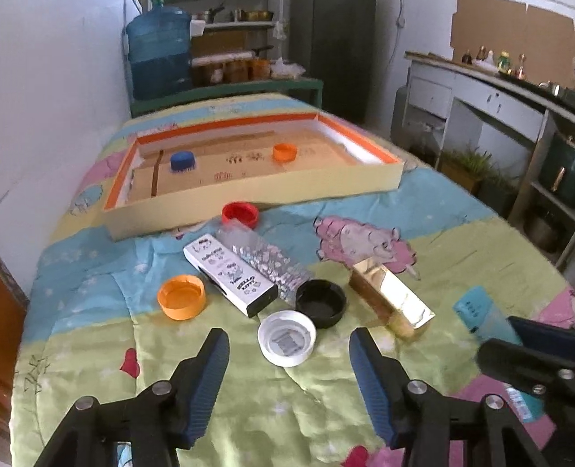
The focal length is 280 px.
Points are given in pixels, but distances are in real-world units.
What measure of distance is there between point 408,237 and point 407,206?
2.20 inches

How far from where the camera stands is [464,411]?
0.056 metres

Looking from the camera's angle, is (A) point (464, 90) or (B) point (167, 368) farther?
(A) point (464, 90)

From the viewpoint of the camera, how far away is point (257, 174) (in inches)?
11.82

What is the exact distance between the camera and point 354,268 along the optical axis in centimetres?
17.1

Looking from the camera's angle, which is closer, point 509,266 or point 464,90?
point 509,266

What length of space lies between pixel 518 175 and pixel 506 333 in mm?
1524

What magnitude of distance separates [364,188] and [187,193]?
0.171 m

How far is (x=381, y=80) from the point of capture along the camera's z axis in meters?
2.089

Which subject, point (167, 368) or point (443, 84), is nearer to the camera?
point (167, 368)

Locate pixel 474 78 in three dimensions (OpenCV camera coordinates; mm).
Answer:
(842, -742, 897)

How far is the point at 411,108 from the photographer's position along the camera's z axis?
4.530 feet

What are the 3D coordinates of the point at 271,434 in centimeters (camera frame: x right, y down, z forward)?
(-0.8, 9.2, 10.3)

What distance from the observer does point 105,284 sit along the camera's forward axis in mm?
172

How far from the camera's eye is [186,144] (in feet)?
1.291

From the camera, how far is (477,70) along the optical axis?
844mm

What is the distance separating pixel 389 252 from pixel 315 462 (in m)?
0.159

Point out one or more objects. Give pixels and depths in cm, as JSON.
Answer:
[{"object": "white lid", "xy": [287, 338], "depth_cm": 14.0}]
